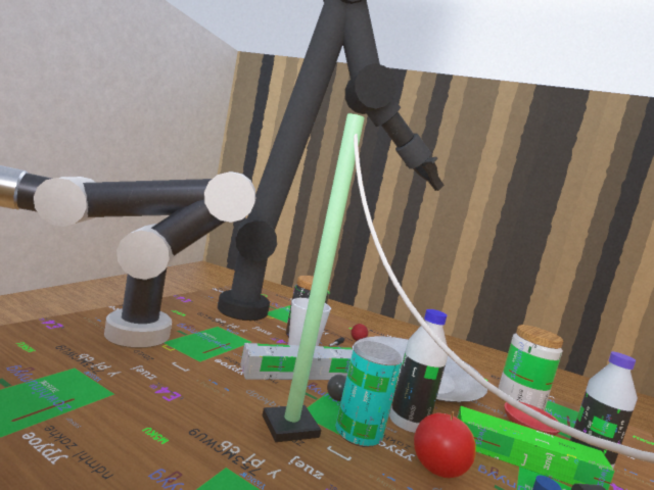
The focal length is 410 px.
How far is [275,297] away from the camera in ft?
3.604

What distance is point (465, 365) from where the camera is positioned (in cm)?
29.4

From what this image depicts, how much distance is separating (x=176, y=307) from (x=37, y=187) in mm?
346

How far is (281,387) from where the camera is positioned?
641 mm

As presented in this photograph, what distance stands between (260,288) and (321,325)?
223 mm

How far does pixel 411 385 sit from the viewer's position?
0.589 meters

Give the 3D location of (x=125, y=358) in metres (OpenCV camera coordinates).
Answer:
(-0.308, 0.174, 0.628)

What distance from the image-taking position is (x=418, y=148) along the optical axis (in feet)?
2.971

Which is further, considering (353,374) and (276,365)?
(276,365)

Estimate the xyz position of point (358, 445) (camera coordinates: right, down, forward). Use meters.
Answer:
(0.040, 0.260, 0.532)

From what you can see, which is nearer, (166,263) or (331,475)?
(331,475)

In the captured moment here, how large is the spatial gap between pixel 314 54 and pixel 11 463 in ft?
2.608

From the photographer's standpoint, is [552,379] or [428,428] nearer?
[428,428]

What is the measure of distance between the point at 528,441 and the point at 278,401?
0.350 meters

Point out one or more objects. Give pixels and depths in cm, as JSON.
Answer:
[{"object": "box", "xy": [536, 450], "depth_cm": 55.5}, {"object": "can", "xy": [368, 393], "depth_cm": 52.0}, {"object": "bottle", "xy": [420, 375], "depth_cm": 58.2}]

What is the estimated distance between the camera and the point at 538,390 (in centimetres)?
71.8

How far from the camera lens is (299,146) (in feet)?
2.848

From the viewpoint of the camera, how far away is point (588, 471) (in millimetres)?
540
